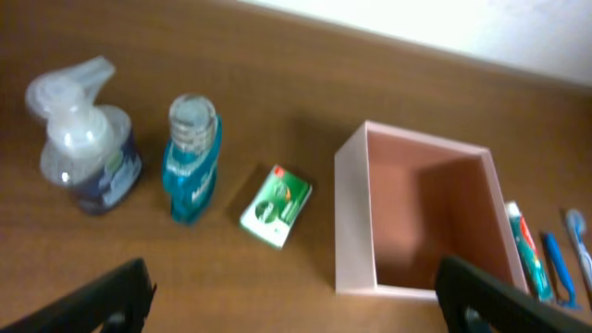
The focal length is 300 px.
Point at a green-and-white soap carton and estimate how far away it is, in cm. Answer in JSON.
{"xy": [268, 217], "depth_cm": 34.6}
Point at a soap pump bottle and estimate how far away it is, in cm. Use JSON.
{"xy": [91, 162], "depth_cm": 24.2}
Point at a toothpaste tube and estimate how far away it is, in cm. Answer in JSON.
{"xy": [533, 267], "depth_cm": 45.1}
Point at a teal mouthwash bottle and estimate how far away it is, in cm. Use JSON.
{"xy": [190, 163], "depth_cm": 23.4}
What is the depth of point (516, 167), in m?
0.564
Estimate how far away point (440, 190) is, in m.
0.479
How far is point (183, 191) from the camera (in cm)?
25.7
